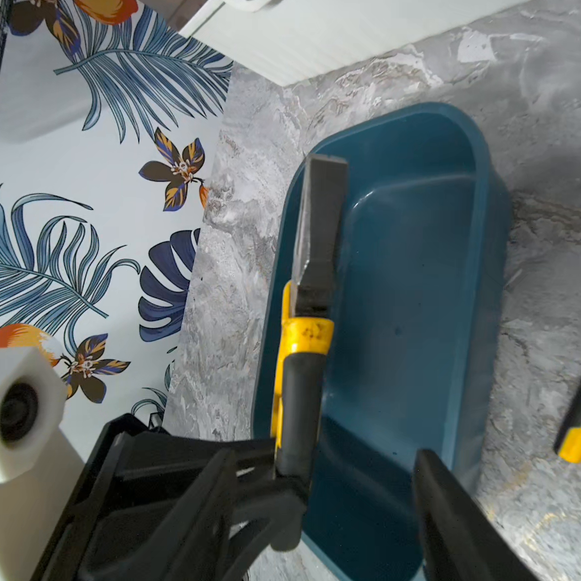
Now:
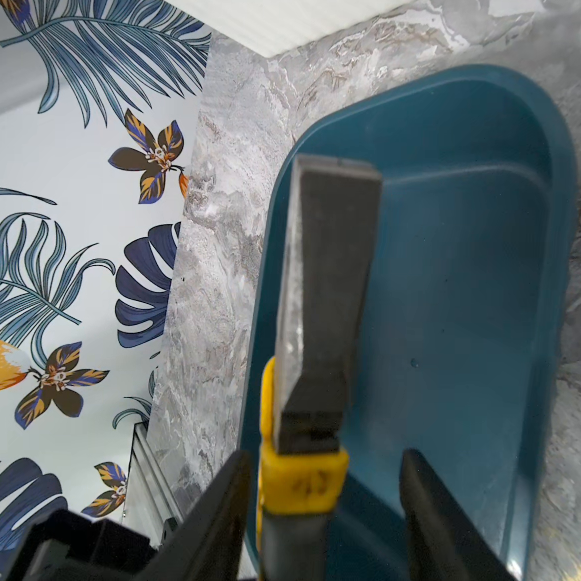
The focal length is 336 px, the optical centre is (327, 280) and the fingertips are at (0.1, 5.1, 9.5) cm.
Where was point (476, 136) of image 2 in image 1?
[439, 153]
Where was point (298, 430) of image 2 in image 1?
[306, 303]
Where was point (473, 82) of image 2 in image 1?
[430, 114]
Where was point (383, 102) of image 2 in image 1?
[373, 126]
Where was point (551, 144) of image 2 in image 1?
[476, 158]
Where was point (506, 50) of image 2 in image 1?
[469, 88]
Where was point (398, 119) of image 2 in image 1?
[384, 139]
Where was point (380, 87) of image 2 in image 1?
[375, 113]
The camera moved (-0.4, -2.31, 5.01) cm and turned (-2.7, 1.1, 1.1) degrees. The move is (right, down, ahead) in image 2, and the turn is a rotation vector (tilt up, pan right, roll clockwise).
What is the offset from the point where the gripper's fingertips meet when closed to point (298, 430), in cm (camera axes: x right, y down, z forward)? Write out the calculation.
Match in image 1: (306, 303)
Lens distortion: small
Corrected for the turn = (306, 303) rotated by (2.7, -1.1, -1.1) degrees = (300, 288)
Parallax in y = 288 - 430 = -142 px
Pixels from centre = 288 - 280 = 8 px
Depth = (focal length * move down - pixels from centre * move ahead) / parallax = (336 * (-2.31) - 8 * 5.01) / (-142) = (-776.16 - 40.08) / (-142) = -816.24 / (-142) = 5.7 cm
Right of the camera ≈ -0.5 cm
Down from the camera ≈ 2.4 cm
Offset = (right, down, depth) - fingertips = (-0.5, 2.4, 5.7) - (0.1, 5.1, 9.5) = (-0.6, -2.7, -3.8) cm
Between the fingers? no
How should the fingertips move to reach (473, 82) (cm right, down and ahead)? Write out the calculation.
Match in image 1: (430, 114)
Lens distortion: small
Corrected for the turn = (430, 114) rotated by (2.7, -1.1, -1.1) degrees = (422, 93)
Parallax in x = 422 - 473 = -51 px
Pixels from centre = 422 - 327 = 95 px
Depth = (focal length * move right - pixels from centre * move ahead) / parallax = (336 * (-0.4) - 95 * 5.01) / (-51) = (-134.4 - 475.95) / (-51) = -610.35 / (-51) = 12.0 cm
Right of the camera ≈ 5.2 cm
Down from the camera ≈ -6.6 cm
Offset = (right, down, depth) - fingertips = (5.2, -6.6, 12.0) - (0.1, 5.1, 9.5) = (5.1, -11.7, 2.5) cm
Between the fingers? no
